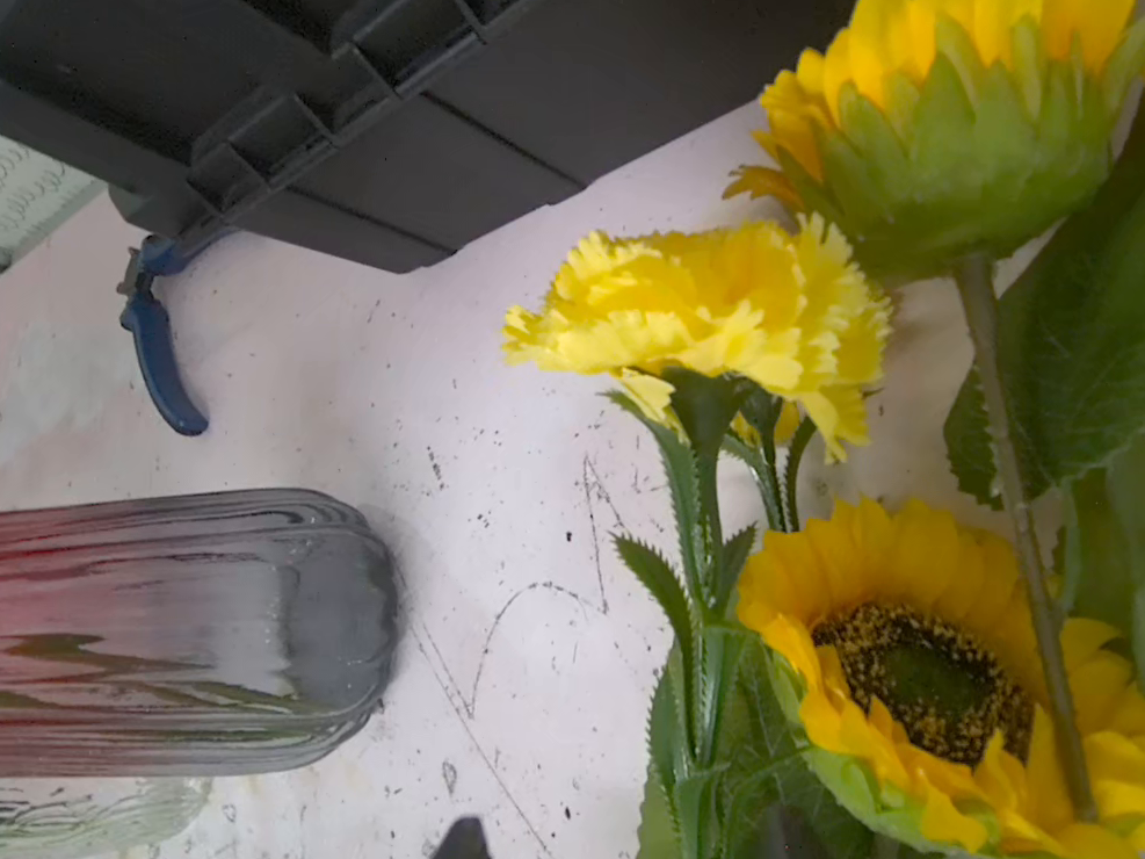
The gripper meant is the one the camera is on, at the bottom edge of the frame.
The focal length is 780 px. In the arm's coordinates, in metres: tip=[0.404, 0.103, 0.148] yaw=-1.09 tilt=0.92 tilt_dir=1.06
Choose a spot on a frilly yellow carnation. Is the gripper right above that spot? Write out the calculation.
Frilly yellow carnation: at (705, 319)
Where the gripper would land: (832, 777)
Offset right in the picture ≈ 0.002 m
Offset up in the picture ≈ 0.071 m
Picture right, in the arm's axes = (cos(yaw), sin(yaw)) = (cos(-1.09), sin(-1.09)) = (0.462, -0.887)
Picture up, in the arm's axes = (-sin(yaw), cos(yaw)) = (0.887, 0.462)
Move = offset right × picture right + offset up × picture up = 0.002 × (0.462, -0.887) + 0.071 × (0.887, 0.462) = (0.064, 0.031) m
Goal = tip + move = (0.404, 0.103) + (0.064, 0.031) = (0.468, 0.134) m
Length of the move = √(0.064² + 0.031²) = 0.071 m
Lined up (within 0.02 m)? 0.071 ≥ 0.02, so no
